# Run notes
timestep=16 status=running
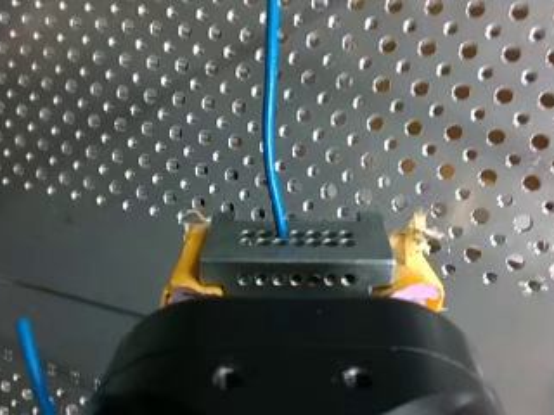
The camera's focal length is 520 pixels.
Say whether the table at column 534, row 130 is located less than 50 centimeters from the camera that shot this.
Yes
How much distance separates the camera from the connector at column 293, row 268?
Close to 11.1 centimeters.
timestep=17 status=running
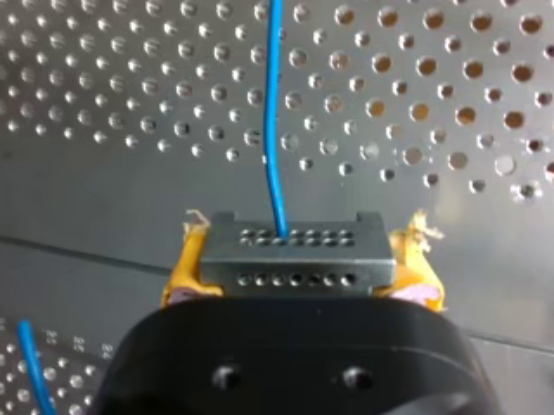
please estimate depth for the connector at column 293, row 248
About 11.6 centimeters from the camera.
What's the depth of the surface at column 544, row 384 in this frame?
It's roughly 23.3 centimeters from the lens.
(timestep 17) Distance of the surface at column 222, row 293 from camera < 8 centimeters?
No
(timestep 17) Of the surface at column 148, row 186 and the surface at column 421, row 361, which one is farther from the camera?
That's the surface at column 148, row 186.
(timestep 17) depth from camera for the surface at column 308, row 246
Roughly 11.6 centimeters from the viewpoint.
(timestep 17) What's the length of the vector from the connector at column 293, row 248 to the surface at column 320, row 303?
Straight line: 3.0 centimeters.
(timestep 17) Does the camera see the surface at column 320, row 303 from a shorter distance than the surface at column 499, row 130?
Yes
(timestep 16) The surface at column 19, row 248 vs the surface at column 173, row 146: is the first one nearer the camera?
No
